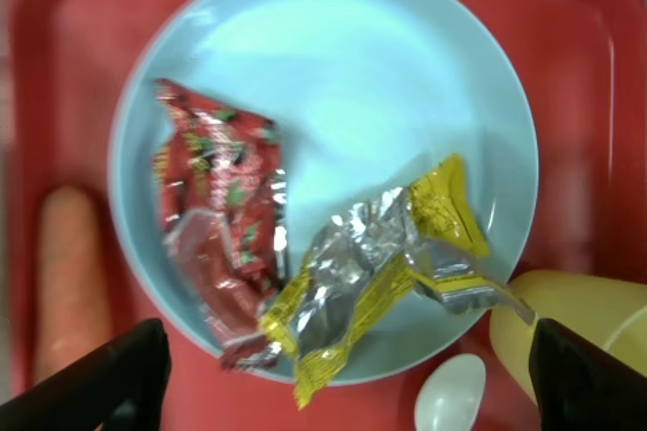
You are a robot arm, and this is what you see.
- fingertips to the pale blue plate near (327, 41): Left: 0.5 inches; up: 1.5 inches; forward: 5.7 inches
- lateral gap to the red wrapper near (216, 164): Left: 2.2 inches
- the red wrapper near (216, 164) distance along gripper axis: 3.9 inches
